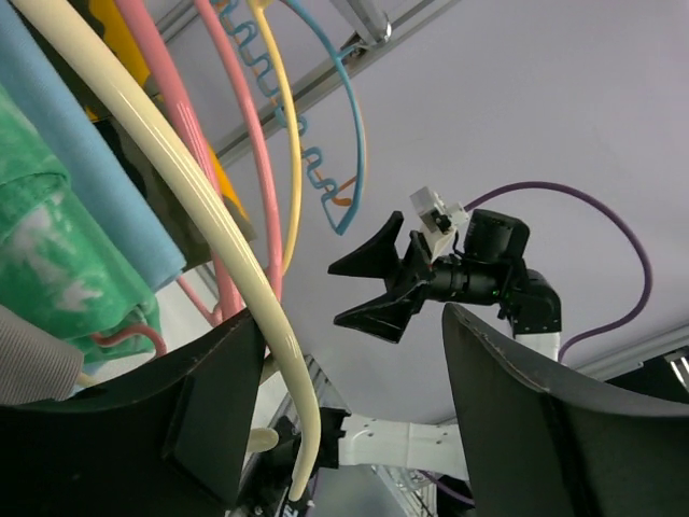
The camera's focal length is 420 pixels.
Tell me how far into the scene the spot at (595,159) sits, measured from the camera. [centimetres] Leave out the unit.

75.4

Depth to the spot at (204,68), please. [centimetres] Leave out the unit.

82.9

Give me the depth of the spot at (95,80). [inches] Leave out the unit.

3.4

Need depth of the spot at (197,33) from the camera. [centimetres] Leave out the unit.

81.2

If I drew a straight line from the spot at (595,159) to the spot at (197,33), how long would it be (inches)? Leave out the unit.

31.0

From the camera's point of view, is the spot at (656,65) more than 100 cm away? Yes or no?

no

